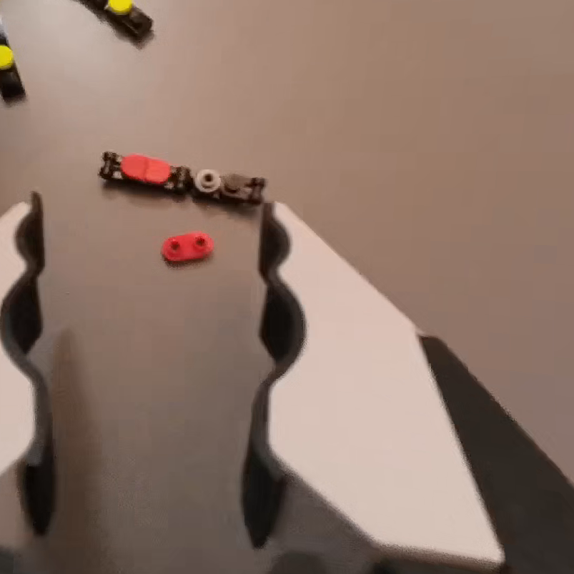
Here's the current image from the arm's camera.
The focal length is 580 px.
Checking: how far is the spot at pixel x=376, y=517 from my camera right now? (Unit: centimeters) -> 7.0 cm.
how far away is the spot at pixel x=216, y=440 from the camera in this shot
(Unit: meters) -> 0.170 m.
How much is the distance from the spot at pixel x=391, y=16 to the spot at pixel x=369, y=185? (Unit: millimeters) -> 68 mm.
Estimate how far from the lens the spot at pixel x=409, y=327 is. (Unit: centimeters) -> 9.9 cm.
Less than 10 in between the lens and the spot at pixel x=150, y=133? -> Yes.
